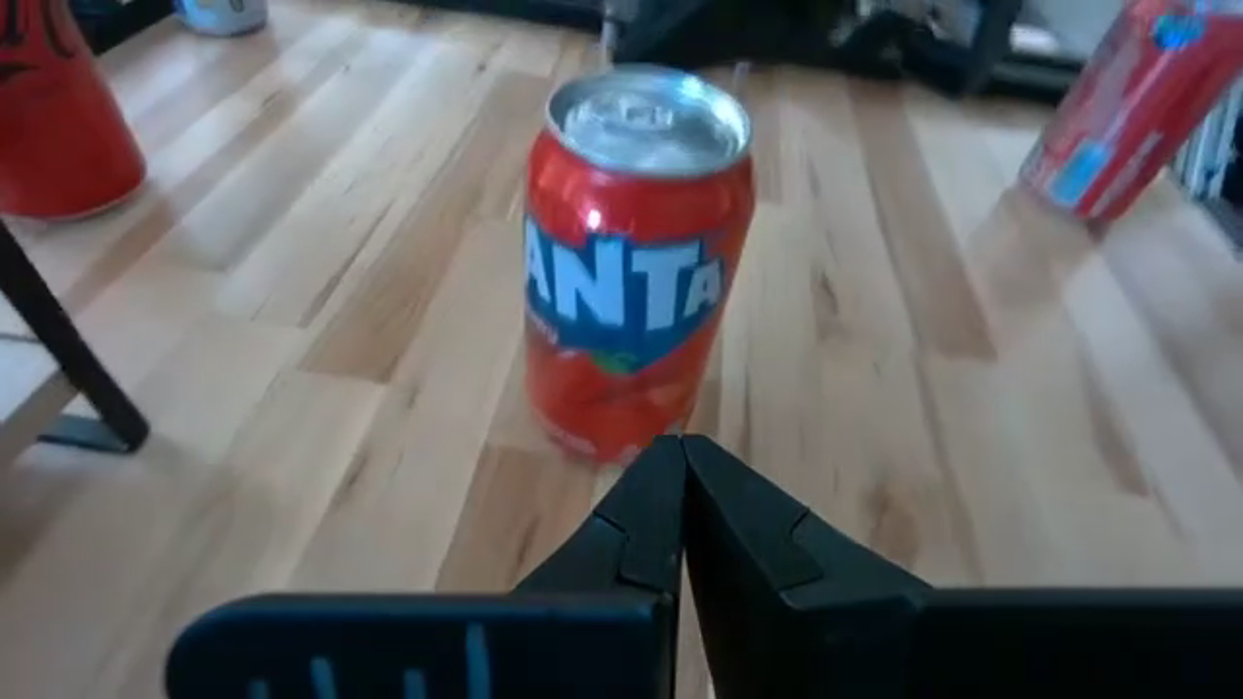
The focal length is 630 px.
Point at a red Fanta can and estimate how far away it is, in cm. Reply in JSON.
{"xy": [641, 185], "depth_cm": 15.5}
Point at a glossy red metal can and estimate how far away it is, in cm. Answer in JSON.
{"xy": [70, 158], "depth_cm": 27.5}
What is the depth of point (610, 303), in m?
0.18
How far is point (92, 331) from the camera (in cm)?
25.2
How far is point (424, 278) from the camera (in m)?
0.29
